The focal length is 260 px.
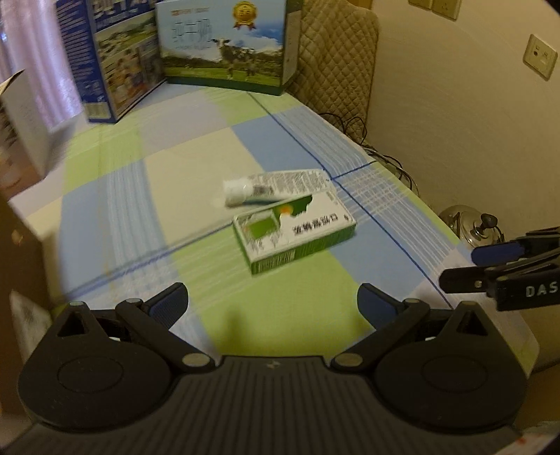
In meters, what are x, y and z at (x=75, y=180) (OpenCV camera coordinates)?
(-0.296, -0.061, 0.303)

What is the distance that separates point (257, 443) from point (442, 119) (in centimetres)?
83.1

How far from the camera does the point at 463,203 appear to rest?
65.2 cm

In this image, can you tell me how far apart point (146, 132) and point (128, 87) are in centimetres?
12.7

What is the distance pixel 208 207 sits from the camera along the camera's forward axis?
0.286 meters

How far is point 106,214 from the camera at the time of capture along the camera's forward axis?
10.66 inches

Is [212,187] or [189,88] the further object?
[189,88]

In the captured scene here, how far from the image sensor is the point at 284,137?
370mm

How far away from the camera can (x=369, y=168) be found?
340mm

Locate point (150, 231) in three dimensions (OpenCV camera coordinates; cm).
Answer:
(-13.4, 1.1, 26.2)

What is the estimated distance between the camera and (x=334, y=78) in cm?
67.6

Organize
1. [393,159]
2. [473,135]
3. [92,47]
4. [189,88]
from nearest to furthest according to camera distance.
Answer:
1. [92,47]
2. [189,88]
3. [473,135]
4. [393,159]

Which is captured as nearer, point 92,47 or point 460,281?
point 460,281

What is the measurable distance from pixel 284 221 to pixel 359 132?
0.753 meters

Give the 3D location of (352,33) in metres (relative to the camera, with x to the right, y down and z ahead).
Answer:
(0.225, -0.541, 0.586)

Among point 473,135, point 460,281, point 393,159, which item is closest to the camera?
point 460,281

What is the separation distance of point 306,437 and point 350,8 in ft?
2.718

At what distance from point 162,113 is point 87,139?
149mm

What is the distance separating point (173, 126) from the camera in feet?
1.243

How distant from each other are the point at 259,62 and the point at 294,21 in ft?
0.346

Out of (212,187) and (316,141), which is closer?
(212,187)

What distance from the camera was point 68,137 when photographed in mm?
369

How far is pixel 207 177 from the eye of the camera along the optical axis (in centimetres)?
31.4
